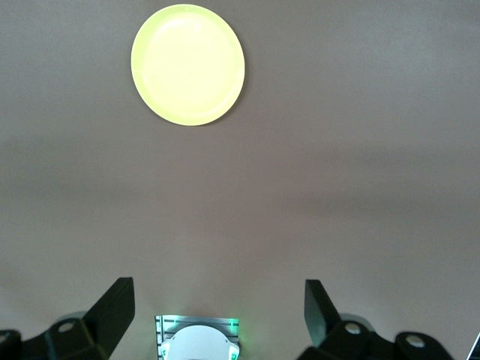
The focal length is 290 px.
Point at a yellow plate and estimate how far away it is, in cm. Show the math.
Position in the image: (187, 54)
Opposite edges: (131, 65), (244, 65)
Size in the image = 244 - 131 = 113 px
Actual size ≈ 18.5 cm
Distance = focal length * actual size / size in the image = 290 * 18.5 / 113 = 47.5 cm
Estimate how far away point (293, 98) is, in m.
0.503
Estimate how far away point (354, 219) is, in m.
0.582
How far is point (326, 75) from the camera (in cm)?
48.9
